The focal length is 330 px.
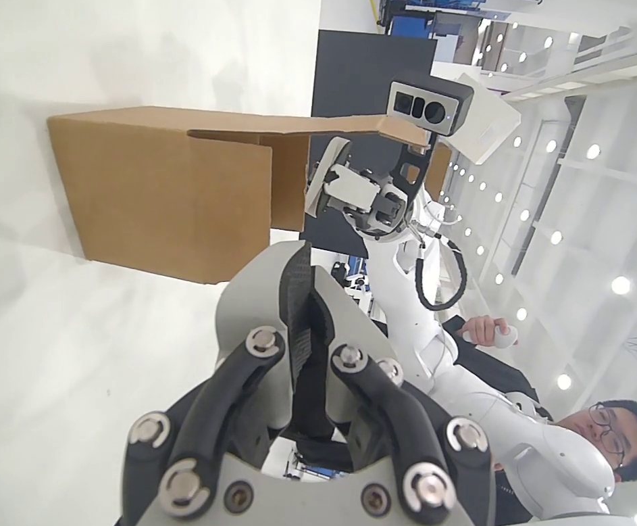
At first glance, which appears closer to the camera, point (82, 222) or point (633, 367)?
point (82, 222)

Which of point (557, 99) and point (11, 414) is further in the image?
point (557, 99)

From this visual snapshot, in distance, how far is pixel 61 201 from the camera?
0.166m

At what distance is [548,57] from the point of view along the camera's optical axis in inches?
244.73

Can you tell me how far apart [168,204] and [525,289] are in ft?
25.931

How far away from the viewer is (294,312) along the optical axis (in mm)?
106

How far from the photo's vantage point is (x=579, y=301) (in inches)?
244.91

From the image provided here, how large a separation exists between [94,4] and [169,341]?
0.247 meters

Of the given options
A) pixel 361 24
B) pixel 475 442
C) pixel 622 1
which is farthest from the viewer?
pixel 622 1

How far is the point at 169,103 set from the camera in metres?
0.234

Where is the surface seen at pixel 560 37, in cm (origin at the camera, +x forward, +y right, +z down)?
(603.6, 463.2, -431.7)

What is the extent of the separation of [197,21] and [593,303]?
796.7cm

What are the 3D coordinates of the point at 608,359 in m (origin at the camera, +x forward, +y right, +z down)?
(6.195, 5.748, 1.894)

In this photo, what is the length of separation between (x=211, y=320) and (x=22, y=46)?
0.287m

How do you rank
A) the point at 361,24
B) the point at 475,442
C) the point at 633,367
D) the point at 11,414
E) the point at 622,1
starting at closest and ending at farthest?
the point at 475,442, the point at 11,414, the point at 361,24, the point at 622,1, the point at 633,367

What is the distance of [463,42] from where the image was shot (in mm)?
6666

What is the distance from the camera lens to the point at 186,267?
6.67 inches

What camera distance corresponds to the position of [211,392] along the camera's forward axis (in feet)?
0.244

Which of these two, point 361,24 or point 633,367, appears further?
point 633,367

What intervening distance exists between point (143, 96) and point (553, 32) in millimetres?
8634

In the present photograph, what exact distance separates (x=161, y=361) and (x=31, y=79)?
0.225 meters

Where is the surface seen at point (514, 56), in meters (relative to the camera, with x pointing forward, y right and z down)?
(6.459, 3.937, -4.149)

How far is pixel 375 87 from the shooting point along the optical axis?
1.055 meters
